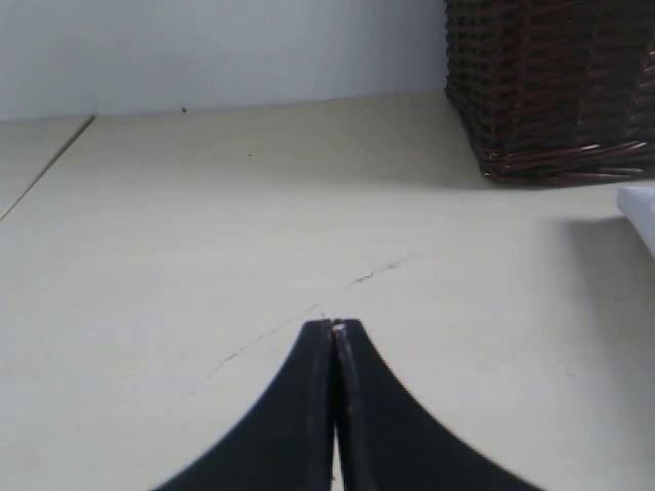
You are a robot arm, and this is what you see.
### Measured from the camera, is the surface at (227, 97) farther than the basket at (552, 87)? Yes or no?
Yes

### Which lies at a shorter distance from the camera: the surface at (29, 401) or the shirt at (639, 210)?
The surface at (29, 401)

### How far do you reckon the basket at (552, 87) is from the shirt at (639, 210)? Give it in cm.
~11.5 centimeters

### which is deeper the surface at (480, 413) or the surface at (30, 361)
The surface at (30, 361)

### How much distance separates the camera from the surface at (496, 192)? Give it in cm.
~46.0 centimeters

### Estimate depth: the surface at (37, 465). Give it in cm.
~28.6 centimeters

